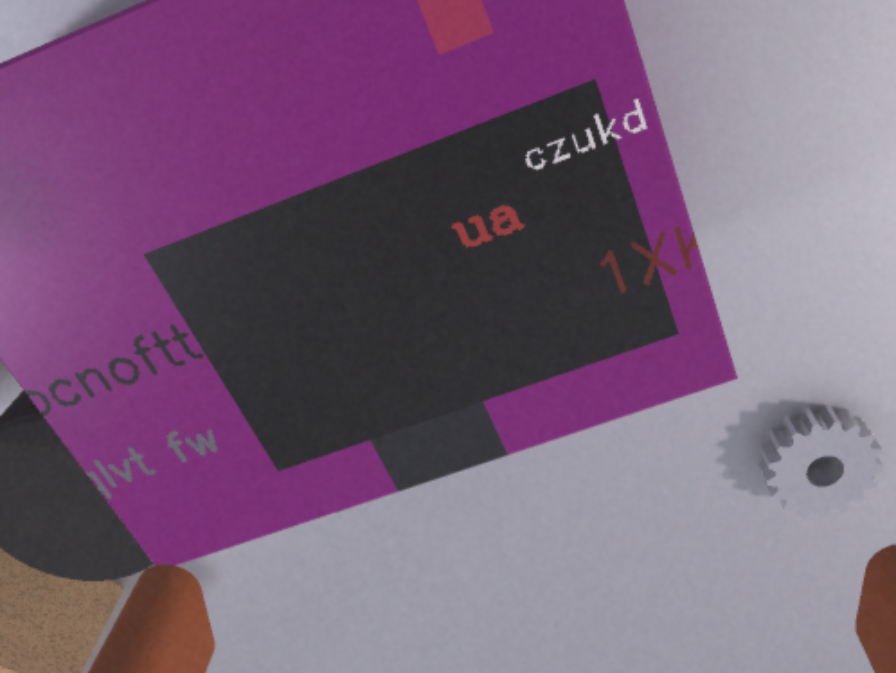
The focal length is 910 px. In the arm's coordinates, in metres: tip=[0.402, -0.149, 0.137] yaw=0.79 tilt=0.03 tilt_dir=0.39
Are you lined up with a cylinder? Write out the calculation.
Cylinder: pixel (45, 502)
Where the gripper would land: (514, 323)
Offset right in the picture ≈ -0.127 m
Offset up in the picture ≈ -0.068 m
Picture right, in the arm's axes = (cos(yaw), sin(yaw)) = (cos(0.79), sin(0.79)) = (0.704, 0.710)
Picture up, in the arm's axes = (-sin(yaw), cos(yaw)) = (-0.710, 0.704)
Move = offset right × picture right + offset up × picture up = -0.127 × (0.704, 0.710) + (-0.068) × (-0.710, 0.704) = (-0.041, -0.138) m
Target = tip + move = (0.402, -0.149) + (-0.041, -0.138) = (0.361, -0.287) m
Length of the move = √((-0.041)² + (-0.138)²) = 0.144 m
Lined up (within 0.02 m)? 0.144 ≥ 0.02, so no
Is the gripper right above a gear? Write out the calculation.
Gear: pixel (817, 443)
Where the gripper would land: (514, 323)
Offset right in the picture ≈ 0.090 m
Offset up in the picture ≈ -0.078 m
Picture right, in the arm's axes = (cos(yaw), sin(yaw)) = (cos(0.79), sin(0.79)) = (0.704, 0.710)
Picture up, in the arm's axes = (-sin(yaw), cos(yaw)) = (-0.710, 0.704)
Move = offset right × picture right + offset up × picture up = 0.090 × (0.704, 0.710) + (-0.078) × (-0.710, 0.704) = (0.119, 0.009) m
Target = tip + move = (0.402, -0.149) + (0.119, 0.009) = (0.521, -0.140) m
Length of the move = √(0.119² + 0.009²) = 0.119 m
Lined up (within 0.02 m)? 0.119 ≥ 0.02, so no
